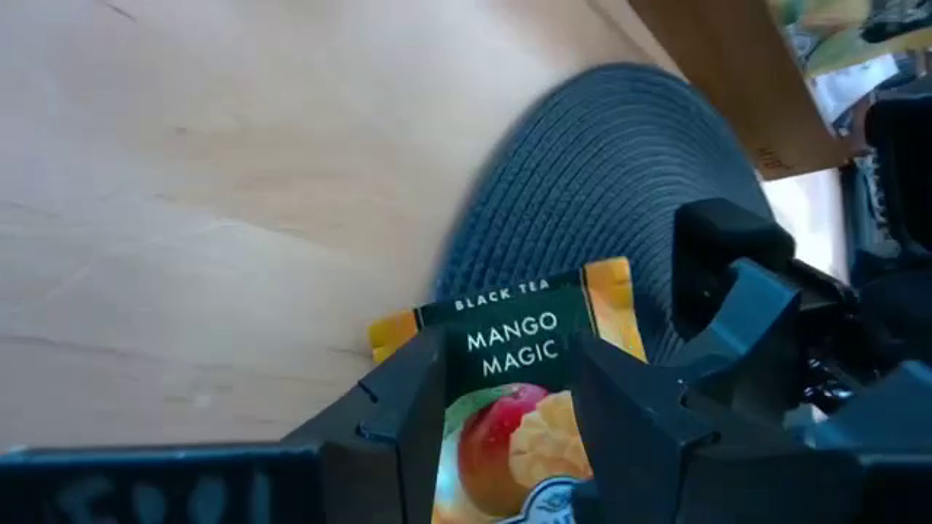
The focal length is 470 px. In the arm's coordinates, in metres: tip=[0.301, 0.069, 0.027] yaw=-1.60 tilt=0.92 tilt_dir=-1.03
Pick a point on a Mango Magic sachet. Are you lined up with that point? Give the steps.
Mango Magic sachet: pixel (532, 380)
Spot straight below the gripper: (503, 348)
Gap right in the picture ≈ 0.005 m
Gap up in the picture ≈ -0.007 m
Picture right, in the arm's axes = (cos(yaw), sin(yaw)) = (cos(-1.60), sin(-1.60)) = (-0.029, -1.000)
Picture up, in the arm's axes = (-sin(yaw), cos(yaw)) = (1.000, -0.029)
Move = gap right × picture right + gap up × picture up = 0.005 × (-0.029, -1.000) + (-0.007) × (1.000, -0.029) = (-0.007, -0.005) m
New position = tip + move = (0.301, 0.069) + (-0.007, -0.005) = (0.294, 0.064) m
Length of the move = √((-0.007)² + (-0.005)²) = 0.009 m
Lined up (within 0.02 m)? 0.009 < 0.02, so yes
